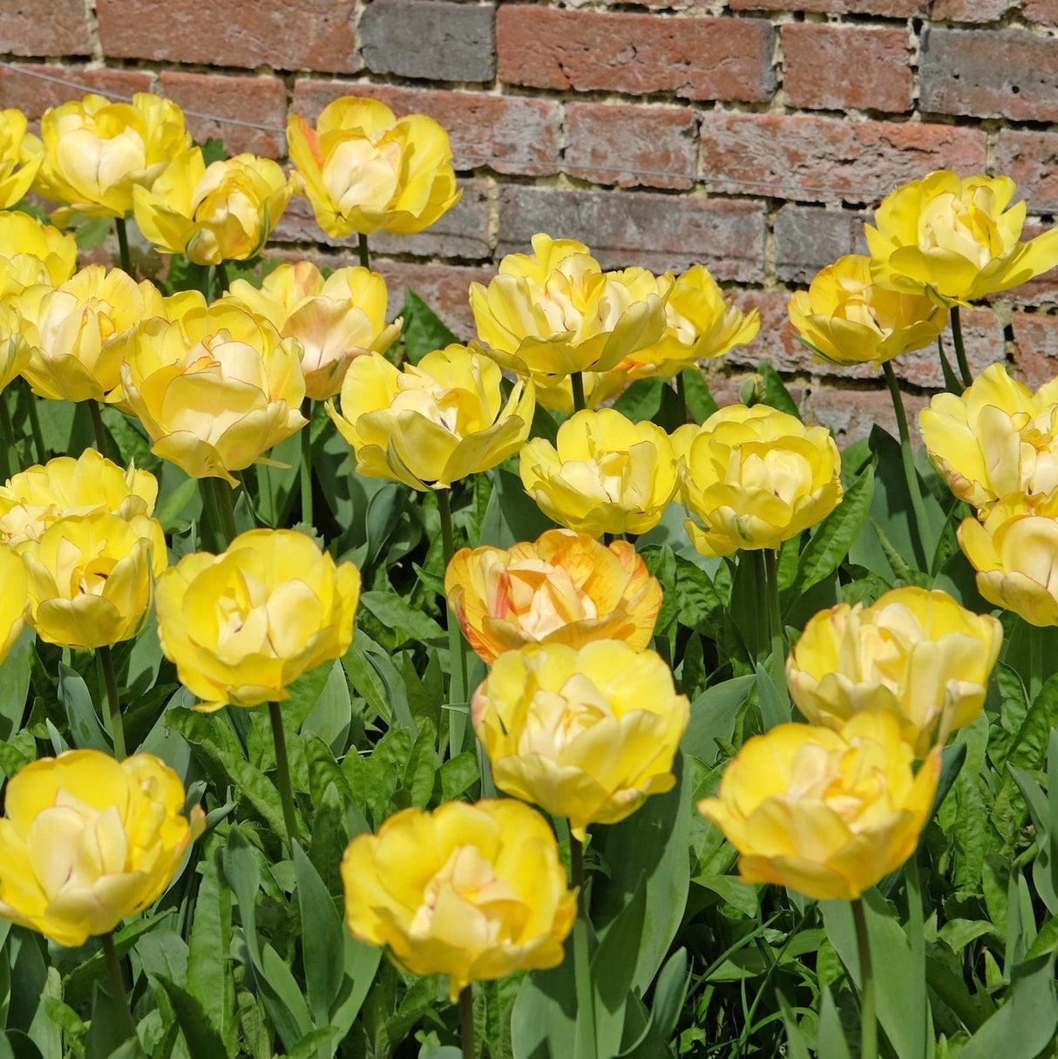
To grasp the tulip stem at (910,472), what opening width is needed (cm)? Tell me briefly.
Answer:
The tulip stem at (910,472) is roughly 0.8 cm across.
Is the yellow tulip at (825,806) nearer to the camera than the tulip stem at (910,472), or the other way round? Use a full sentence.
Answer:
Between the tulip stem at (910,472) and the yellow tulip at (825,806), the lens is nearest to the yellow tulip.
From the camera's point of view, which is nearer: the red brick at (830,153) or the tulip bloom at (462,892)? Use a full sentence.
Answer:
Measured from the camera, the closer of the red brick at (830,153) and the tulip bloom at (462,892) is the tulip bloom.
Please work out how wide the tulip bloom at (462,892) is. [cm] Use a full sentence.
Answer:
A grasp on the tulip bloom at (462,892) requires a jaw opening of about 9.1 cm.
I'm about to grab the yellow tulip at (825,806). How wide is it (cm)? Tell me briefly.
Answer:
Edge to edge, the yellow tulip at (825,806) spans 8.7 cm.
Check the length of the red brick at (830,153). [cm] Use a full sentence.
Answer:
The estimated length of the red brick at (830,153) is 22.3 cm.
